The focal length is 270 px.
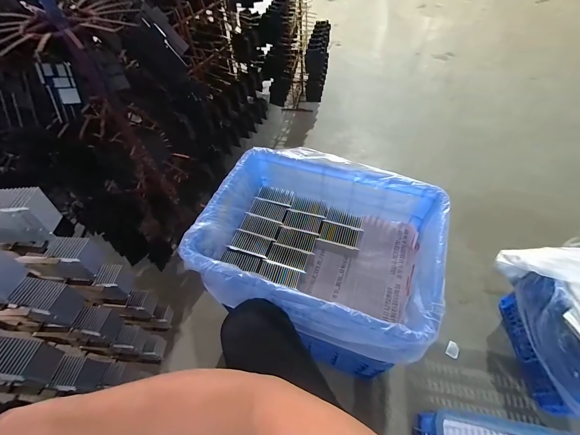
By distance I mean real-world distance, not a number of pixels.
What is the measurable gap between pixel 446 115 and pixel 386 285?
121.4 centimetres

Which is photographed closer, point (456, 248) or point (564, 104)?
point (456, 248)

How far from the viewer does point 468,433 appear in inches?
28.84

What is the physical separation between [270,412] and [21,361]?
40.2 centimetres

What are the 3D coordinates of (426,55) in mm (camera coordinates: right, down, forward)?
(1074, -1277, 2118)

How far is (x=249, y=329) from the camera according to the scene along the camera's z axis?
0.487 metres

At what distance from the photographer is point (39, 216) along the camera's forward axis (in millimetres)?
406

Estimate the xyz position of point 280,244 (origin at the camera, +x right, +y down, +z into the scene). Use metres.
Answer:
(-0.025, 0.068, 0.673)

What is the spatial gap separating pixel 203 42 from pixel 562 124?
5.870 feet

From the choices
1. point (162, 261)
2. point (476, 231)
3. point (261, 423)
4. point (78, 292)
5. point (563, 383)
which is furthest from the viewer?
point (476, 231)

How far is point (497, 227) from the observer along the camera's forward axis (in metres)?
1.127

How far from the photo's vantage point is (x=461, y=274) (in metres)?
1.091

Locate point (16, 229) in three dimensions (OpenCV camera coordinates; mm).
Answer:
(-400, 17, 393)

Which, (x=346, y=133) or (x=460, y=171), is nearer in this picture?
(x=460, y=171)

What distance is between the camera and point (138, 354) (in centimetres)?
70.9

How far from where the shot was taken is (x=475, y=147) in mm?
1305

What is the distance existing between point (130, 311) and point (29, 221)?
1.211 ft

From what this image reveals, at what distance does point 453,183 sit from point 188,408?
137.5cm

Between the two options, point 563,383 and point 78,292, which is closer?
point 78,292

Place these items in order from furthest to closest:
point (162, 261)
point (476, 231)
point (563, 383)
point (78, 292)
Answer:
point (476, 231) > point (162, 261) > point (563, 383) > point (78, 292)

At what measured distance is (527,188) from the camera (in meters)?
1.113

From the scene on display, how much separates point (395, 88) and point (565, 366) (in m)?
1.469

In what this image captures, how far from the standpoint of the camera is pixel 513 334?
86.9 centimetres
